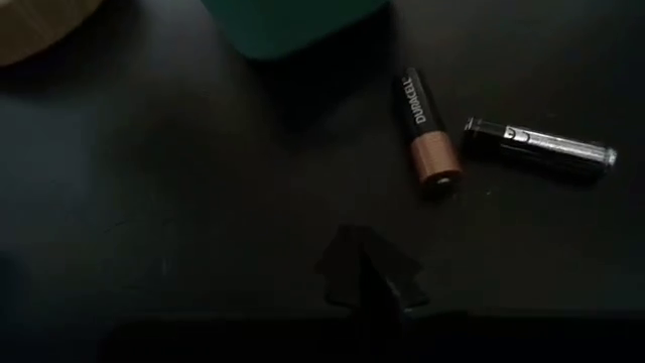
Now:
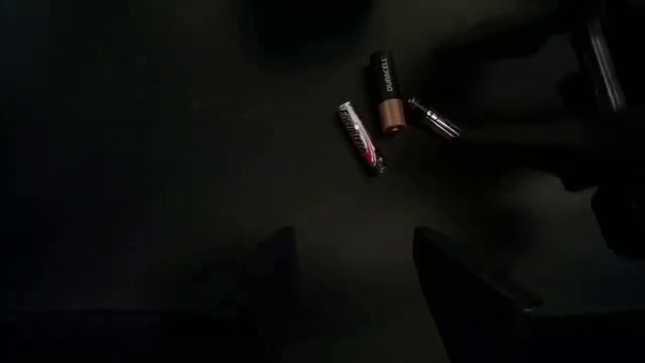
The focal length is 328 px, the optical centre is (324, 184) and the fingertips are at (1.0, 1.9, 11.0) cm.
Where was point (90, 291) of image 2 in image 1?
out of view
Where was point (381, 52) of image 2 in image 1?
[403, 73]
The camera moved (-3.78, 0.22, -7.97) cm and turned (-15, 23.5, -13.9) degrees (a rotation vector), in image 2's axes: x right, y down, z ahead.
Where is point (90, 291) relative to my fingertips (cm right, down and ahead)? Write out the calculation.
Match in image 1: out of view, so can't triangulate
Depth ~ 14.4 cm
Right of the camera ~ -10.4 cm
Down from the camera ~ 4.8 cm
Offset = (right, down, depth) - fingertips = (-10.4, 4.8, 14.4) - (1.0, 1.9, 11.0) = (-11.4, 2.9, 3.4) cm
Between the fingers? no
